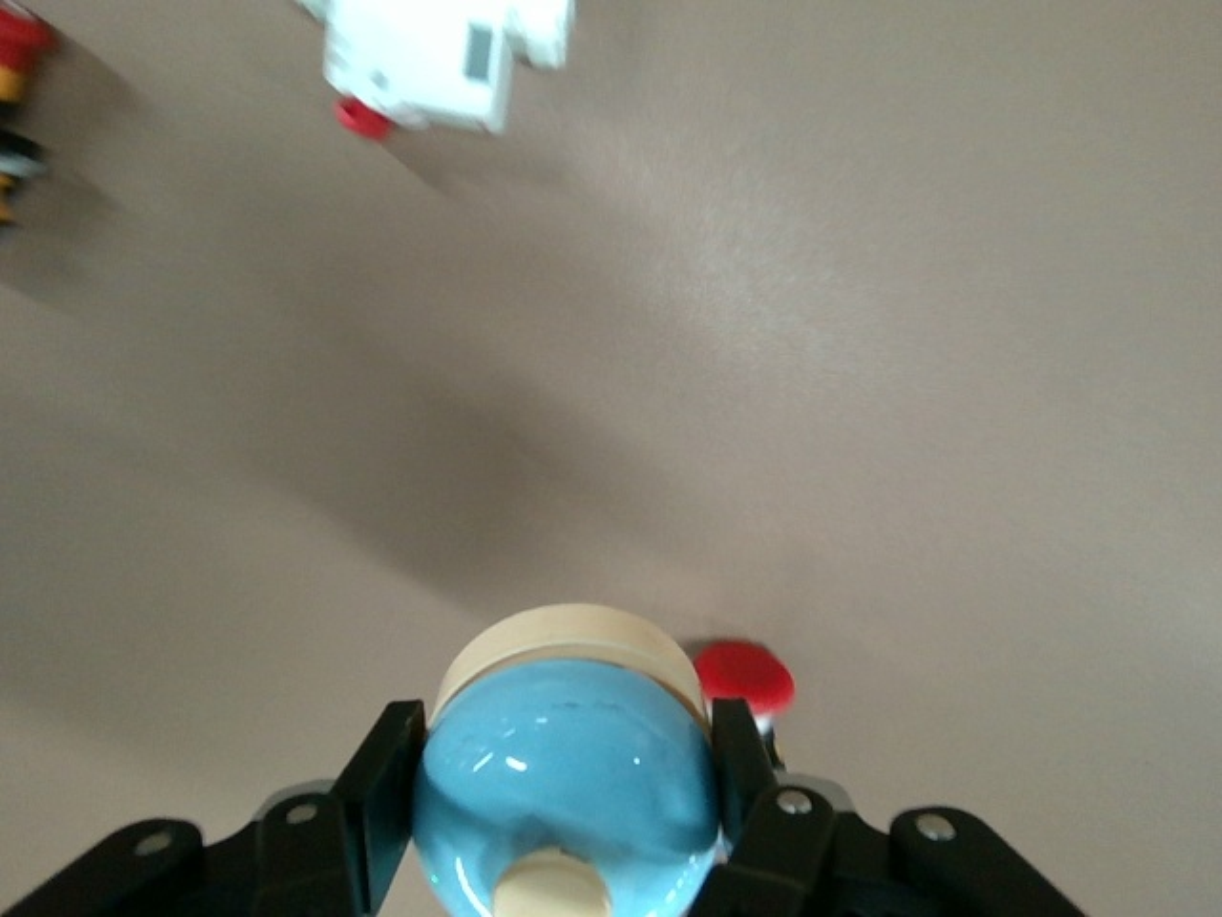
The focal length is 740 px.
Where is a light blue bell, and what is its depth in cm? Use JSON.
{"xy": [566, 791], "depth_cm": 12.2}
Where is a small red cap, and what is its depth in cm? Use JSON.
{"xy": [745, 673], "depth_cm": 27.0}
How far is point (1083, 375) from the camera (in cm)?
25.8
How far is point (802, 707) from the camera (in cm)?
29.4
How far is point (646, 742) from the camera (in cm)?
12.7
